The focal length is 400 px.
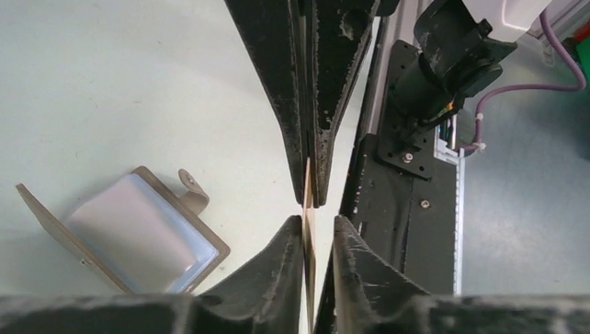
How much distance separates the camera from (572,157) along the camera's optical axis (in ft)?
1.788

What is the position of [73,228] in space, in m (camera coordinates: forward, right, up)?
(0.290, -0.158, -0.044)

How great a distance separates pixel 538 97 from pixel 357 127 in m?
0.340

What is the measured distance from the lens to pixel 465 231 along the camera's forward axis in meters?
0.419

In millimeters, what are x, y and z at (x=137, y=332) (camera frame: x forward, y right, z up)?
(32, -13, -13)

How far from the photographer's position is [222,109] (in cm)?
39.2

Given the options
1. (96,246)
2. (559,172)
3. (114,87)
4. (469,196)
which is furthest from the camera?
(559,172)

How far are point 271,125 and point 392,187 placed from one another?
142 mm

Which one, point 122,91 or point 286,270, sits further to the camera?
point 122,91

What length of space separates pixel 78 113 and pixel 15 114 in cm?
4.3

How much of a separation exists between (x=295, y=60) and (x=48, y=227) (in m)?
0.245

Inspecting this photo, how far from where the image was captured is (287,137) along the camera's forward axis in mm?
137

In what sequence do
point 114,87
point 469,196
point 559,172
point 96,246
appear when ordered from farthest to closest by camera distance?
point 559,172 → point 469,196 → point 114,87 → point 96,246

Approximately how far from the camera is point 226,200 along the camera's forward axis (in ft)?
1.151

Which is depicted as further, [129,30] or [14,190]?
[129,30]

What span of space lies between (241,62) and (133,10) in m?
0.116

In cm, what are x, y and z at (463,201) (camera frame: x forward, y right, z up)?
(43.6, 19.2, -4.0)

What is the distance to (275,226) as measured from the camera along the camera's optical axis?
1.162 ft

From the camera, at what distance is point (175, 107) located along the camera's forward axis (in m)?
0.377

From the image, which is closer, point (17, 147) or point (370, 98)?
point (17, 147)

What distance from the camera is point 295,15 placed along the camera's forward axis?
107 millimetres

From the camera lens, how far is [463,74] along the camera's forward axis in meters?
0.368

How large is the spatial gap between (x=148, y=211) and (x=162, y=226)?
17 millimetres
